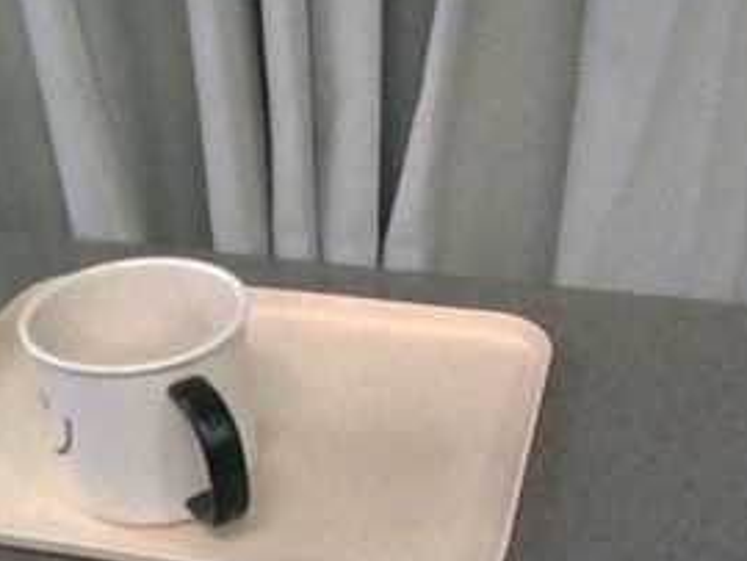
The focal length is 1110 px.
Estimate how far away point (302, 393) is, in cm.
57.2
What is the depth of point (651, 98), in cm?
58.3
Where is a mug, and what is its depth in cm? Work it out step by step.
Pixel: (136, 338)
Opposite edges: (129, 261), (146, 523)
Size in the image = √((146 - 129)² + (523 - 261)²) = 263 px
Actual size ≈ 11.8 cm
Depth = focal length · actual size / size in the image = 1110 · 11.8 / 263 = 49.8 cm
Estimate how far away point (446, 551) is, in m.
0.47
